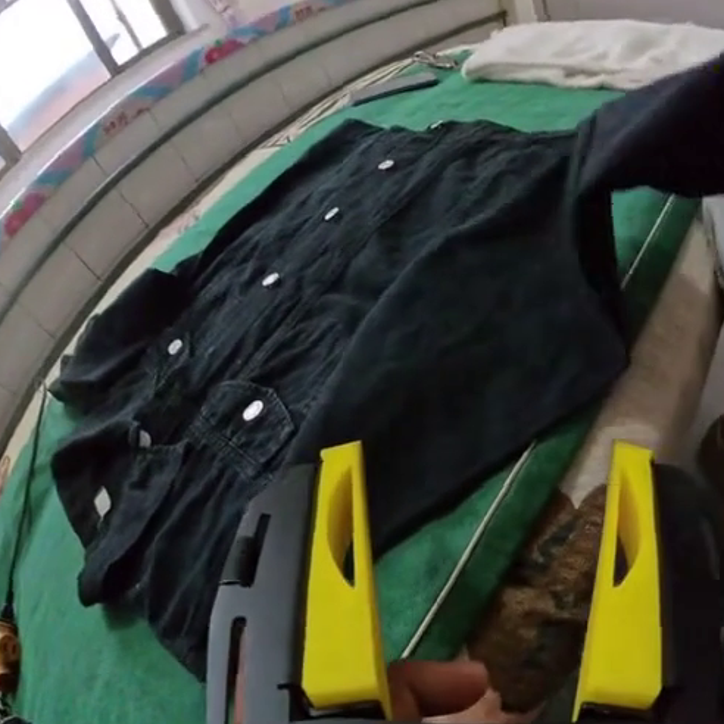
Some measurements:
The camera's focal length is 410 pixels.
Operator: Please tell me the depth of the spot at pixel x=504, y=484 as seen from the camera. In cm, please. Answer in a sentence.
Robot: The depth of the spot at pixel x=504, y=484 is 22.6 cm.
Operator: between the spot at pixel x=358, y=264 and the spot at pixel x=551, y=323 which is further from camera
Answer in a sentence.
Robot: Comparing how far the spot at pixel x=358, y=264 and the spot at pixel x=551, y=323 are from the camera, the farther is the spot at pixel x=358, y=264.
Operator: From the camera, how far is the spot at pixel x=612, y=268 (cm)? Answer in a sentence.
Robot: The camera is separated from the spot at pixel x=612, y=268 by 25.6 cm.
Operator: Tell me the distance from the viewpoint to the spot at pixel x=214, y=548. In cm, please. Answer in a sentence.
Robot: The z-distance from the camera to the spot at pixel x=214, y=548 is 29.6 cm.
